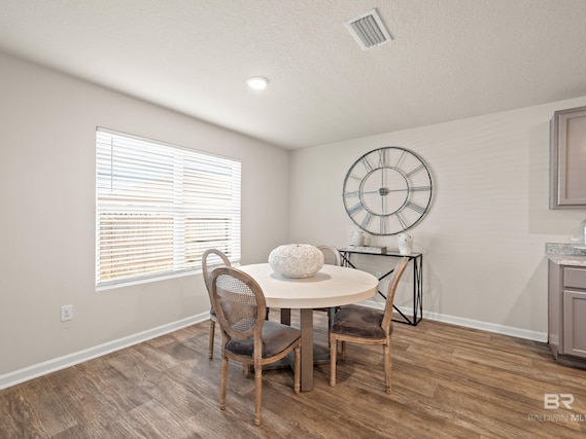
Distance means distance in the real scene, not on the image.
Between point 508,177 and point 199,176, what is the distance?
11.2 ft

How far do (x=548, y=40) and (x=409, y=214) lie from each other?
2.10 meters

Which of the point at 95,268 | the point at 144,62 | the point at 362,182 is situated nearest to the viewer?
the point at 144,62

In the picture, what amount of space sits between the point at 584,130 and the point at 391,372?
262 centimetres

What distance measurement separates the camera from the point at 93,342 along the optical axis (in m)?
2.43

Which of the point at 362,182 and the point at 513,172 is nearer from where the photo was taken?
the point at 513,172

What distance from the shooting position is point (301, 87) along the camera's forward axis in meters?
2.53

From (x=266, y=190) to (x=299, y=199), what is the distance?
2.00ft

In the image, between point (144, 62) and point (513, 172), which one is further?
point (513, 172)

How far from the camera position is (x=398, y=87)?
256 centimetres

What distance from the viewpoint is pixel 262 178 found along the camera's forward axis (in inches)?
169

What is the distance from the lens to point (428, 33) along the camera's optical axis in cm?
181

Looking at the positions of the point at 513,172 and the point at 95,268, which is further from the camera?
the point at 513,172

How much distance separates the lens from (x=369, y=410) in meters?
1.82

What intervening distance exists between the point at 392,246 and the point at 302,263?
202 cm

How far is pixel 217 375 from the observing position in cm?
218

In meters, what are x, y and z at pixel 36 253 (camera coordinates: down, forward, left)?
(0.26, 2.12, 1.95)

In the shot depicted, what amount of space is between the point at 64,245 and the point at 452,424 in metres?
3.00

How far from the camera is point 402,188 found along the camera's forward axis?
12.3 ft

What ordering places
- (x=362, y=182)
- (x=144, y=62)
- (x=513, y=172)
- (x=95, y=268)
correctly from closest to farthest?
(x=144, y=62)
(x=95, y=268)
(x=513, y=172)
(x=362, y=182)

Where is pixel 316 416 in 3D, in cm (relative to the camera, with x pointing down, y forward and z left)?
(120, 175, -14)

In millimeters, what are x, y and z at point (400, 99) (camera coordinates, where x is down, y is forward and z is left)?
(-1156, 2803, -1022)

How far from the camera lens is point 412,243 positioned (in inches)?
138
